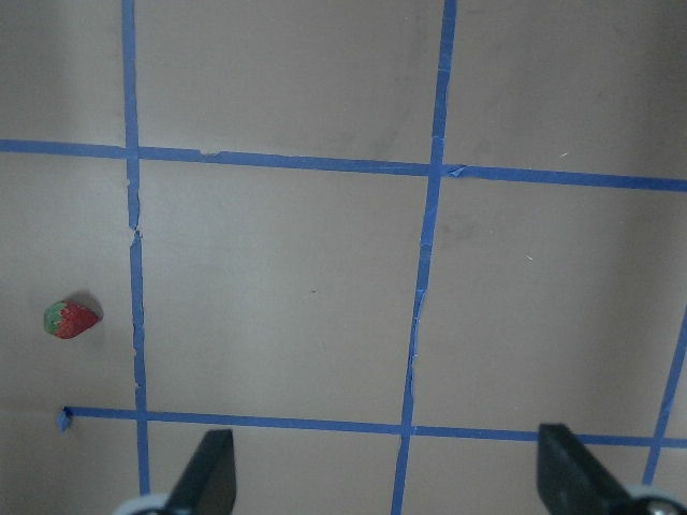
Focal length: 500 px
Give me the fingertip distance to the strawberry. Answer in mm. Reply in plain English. Around 337 millimetres, I'd say.
